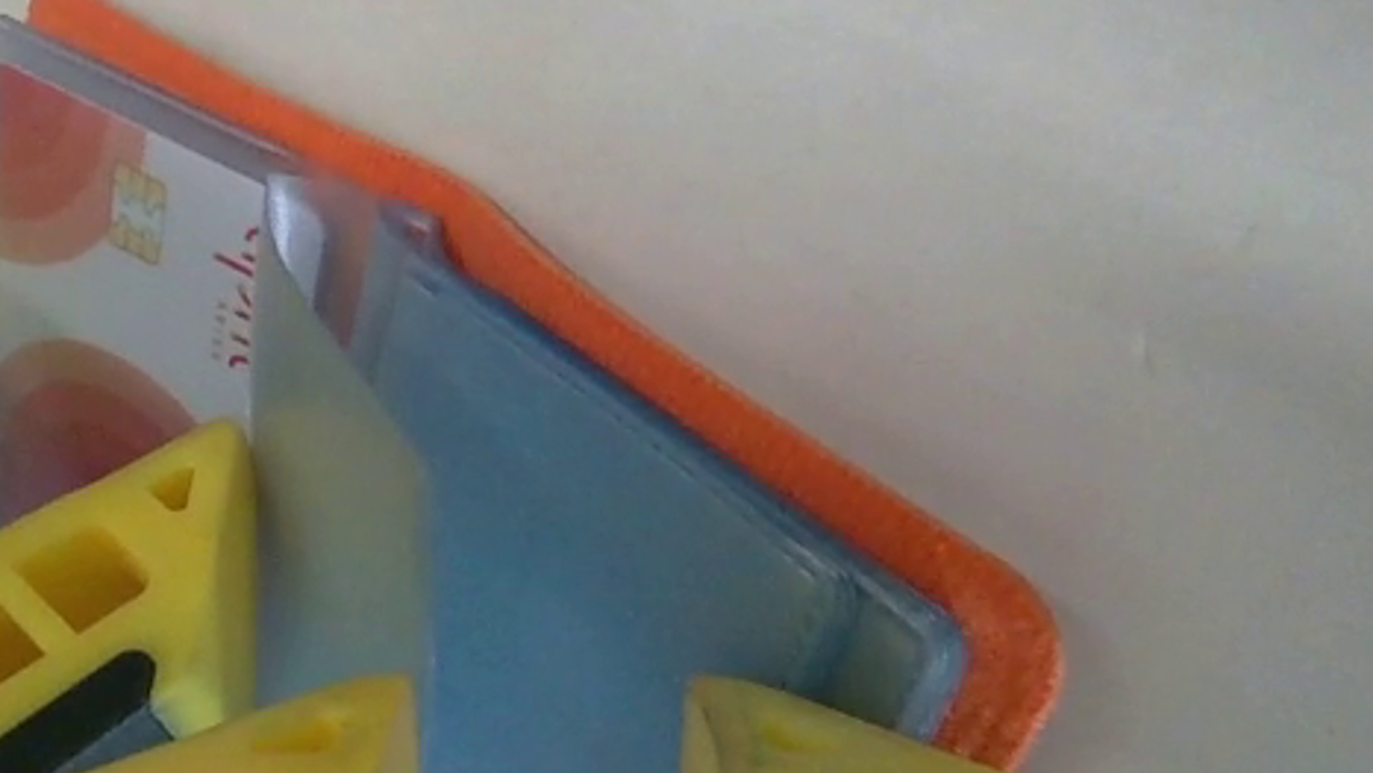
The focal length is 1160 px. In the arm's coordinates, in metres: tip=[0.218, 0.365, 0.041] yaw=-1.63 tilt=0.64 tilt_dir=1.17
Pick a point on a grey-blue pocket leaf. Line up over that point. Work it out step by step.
Grey-blue pocket leaf: pixel (539, 554)
Going straight down, the gripper lands at: (654, 641)
Gap right in the image ≈ -0.014 m
Gap up in the image ≈ 0.005 m
Image right, in the arm's axes = (cos(yaw), sin(yaw)) = (cos(-1.63), sin(-1.63)) = (-0.059, -0.998)
Image up, in the arm's axes = (-sin(yaw), cos(yaw)) = (0.998, -0.059)
Move = gap right * image right + gap up * image up = -0.014 * (-0.059, -0.998) + 0.005 * (0.998, -0.059) = (0.006, 0.014) m
New position = tip + move = (0.218, 0.365) + (0.006, 0.014) = (0.224, 0.379) m
Distance to move = sqrt(0.006^2 + 0.014^2) = 0.015 m
Lined up before moving (within 0.02 m)? 0.015 < 0.02, so yes
